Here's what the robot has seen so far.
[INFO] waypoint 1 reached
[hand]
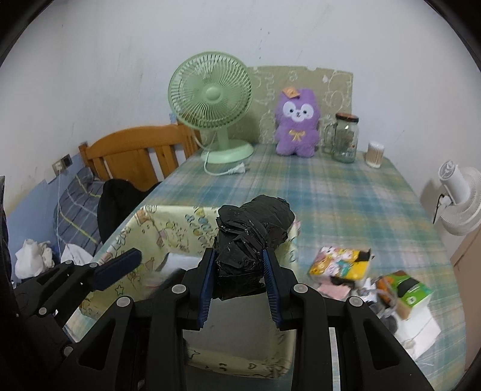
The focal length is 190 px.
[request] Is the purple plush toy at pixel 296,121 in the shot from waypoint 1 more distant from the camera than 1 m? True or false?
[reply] false
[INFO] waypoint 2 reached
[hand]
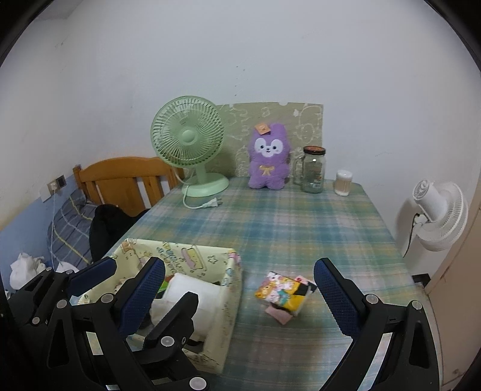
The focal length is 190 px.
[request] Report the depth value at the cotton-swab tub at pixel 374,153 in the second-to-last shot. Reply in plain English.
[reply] The cotton-swab tub at pixel 374,153 in the second-to-last shot is at a depth of 0.426 m.
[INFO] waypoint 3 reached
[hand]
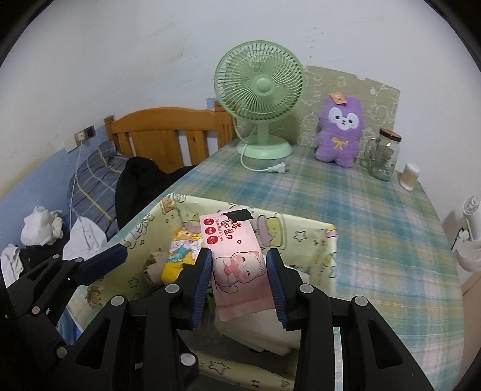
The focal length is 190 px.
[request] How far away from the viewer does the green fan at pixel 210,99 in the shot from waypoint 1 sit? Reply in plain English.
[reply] The camera sees the green fan at pixel 210,99 in the shot from waypoint 1 at a depth of 0.389 m.
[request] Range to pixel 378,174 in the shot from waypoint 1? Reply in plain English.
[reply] From the lens, pixel 378,174 in the shot from waypoint 1 is about 0.415 m away.
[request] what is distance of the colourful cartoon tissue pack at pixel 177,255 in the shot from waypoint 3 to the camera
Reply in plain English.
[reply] As far as I can tell, the colourful cartoon tissue pack at pixel 177,255 in the shot from waypoint 3 is 0.169 m from the camera.
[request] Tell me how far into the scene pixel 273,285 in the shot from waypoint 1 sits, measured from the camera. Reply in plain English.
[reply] The scene depth at pixel 273,285 in the shot from waypoint 1 is 0.083 m.
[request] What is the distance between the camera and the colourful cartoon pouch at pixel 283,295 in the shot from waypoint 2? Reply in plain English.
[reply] The range from the camera to the colourful cartoon pouch at pixel 283,295 in the shot from waypoint 2 is 0.242 m.
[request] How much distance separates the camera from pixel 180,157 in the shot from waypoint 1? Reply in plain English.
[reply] Looking through the camera, pixel 180,157 in the shot from waypoint 1 is about 0.763 m away.
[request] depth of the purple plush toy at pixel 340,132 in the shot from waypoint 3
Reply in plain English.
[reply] From where the picture was taken, the purple plush toy at pixel 340,132 in the shot from waypoint 3 is about 0.426 m away.
